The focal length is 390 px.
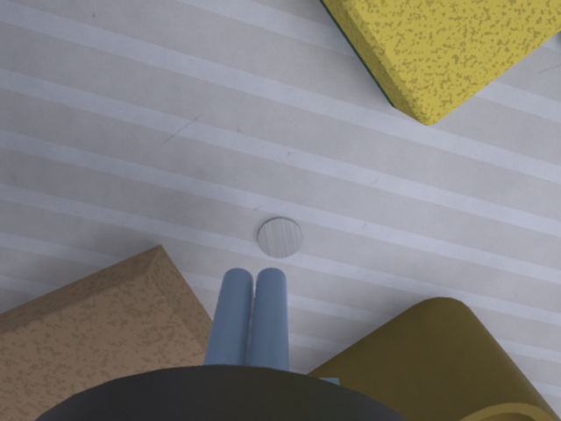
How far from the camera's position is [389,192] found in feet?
0.567

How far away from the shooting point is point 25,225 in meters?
0.173

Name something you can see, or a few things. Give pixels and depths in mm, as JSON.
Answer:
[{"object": "box", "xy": [99, 333], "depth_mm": 168}, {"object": "coin", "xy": [280, 237], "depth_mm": 178}]

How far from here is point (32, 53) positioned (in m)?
0.144

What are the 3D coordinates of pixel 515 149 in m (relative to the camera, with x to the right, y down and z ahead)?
(0.101, -0.026, 0.167)

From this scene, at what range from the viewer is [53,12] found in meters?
0.139

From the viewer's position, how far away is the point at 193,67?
5.83 inches

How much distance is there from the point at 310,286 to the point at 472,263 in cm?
8.1

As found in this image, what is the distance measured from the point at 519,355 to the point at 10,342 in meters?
0.258

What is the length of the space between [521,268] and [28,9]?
239mm

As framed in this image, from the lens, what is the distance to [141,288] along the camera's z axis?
15.9 centimetres

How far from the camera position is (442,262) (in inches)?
7.46

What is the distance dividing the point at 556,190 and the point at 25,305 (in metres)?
0.254

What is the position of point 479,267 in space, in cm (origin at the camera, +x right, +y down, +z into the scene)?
(9.9, 2.8, 19.2)

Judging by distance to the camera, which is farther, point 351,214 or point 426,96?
point 351,214

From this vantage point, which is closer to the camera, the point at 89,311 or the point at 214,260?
the point at 89,311

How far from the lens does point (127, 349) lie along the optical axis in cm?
17.3

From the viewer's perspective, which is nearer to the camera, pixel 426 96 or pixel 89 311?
pixel 426 96
